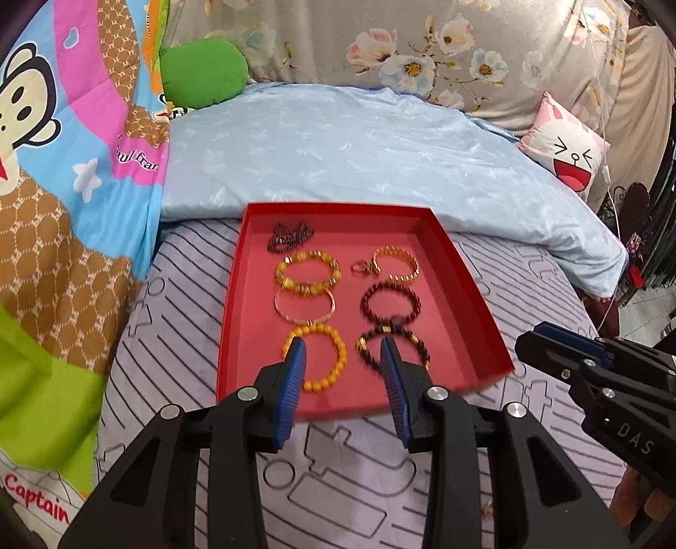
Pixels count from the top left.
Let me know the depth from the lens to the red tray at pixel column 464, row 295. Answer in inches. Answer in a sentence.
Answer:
Measured from the camera, the red tray at pixel column 464, row 295 is 10.6 in away.
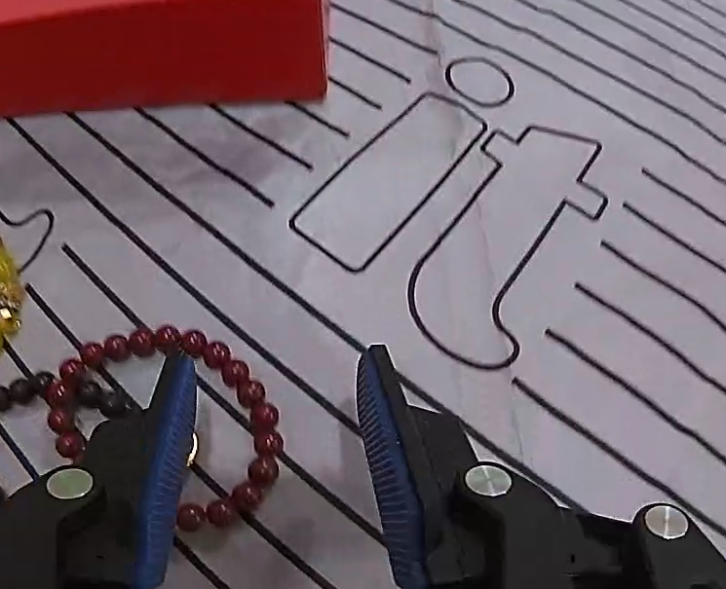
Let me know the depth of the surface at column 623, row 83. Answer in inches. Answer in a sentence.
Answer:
Measured from the camera, the surface at column 623, row 83 is 8.5 in away.
